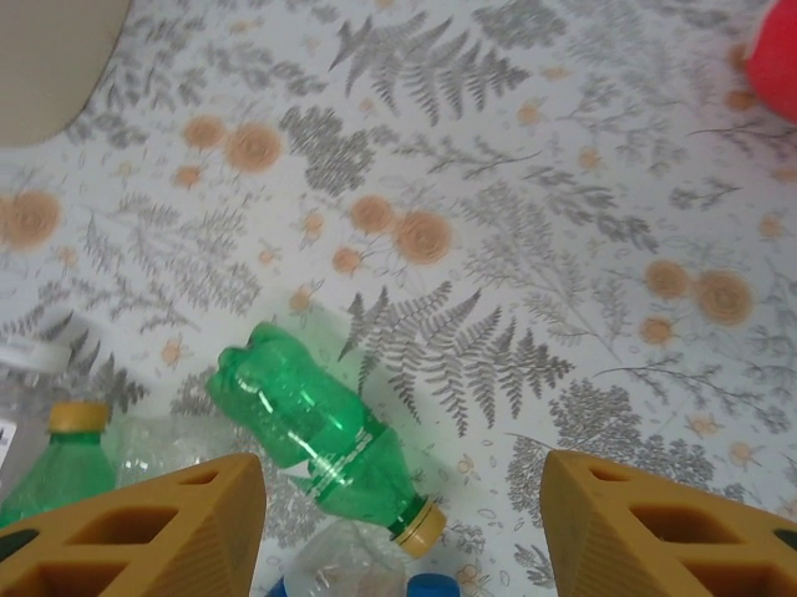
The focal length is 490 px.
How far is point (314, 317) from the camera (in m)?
0.342
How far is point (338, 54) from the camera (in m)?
0.392
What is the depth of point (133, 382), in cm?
33.2
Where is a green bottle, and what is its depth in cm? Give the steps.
Location: (311, 435)
Endpoints: (232, 347), (433, 544)
Size in the image = sqrt((433 - 232)**2 + (544 - 347)**2) = 281 px
Real size ~ 15.7 cm
Depth = focal length * real size / size in the image = 490 * 15.7 / 281 = 27.4 cm
